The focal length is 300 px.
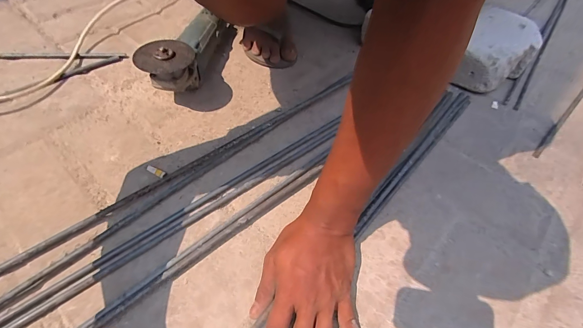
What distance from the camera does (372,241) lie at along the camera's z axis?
37.8 cm

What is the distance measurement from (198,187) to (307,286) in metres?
0.206

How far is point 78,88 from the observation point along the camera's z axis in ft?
1.696

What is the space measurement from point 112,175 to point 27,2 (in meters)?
0.584

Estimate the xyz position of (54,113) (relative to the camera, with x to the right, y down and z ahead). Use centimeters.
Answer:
(-38.1, -8.2, 48.4)

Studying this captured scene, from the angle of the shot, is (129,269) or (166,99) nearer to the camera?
(129,269)

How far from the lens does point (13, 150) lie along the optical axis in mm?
440

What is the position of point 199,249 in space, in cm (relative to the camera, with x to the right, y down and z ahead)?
(-10.8, 10.0, 35.2)

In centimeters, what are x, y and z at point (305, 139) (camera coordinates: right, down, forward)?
(2.2, -3.9, 47.2)

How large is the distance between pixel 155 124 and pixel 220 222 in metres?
0.209

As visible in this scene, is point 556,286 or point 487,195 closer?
point 556,286

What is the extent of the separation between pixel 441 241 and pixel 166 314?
0.337 meters

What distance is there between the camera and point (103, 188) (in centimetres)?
40.8

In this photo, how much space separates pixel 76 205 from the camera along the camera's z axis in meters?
0.389

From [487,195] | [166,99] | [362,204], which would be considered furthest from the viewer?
[166,99]

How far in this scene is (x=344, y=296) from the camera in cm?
31.5

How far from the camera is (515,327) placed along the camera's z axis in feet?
1.075

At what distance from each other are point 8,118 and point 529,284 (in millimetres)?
764

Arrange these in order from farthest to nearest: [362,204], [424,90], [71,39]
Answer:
[71,39], [362,204], [424,90]

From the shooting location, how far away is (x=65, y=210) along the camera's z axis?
1.259 feet

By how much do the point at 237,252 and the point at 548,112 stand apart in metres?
0.603

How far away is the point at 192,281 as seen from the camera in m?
0.342
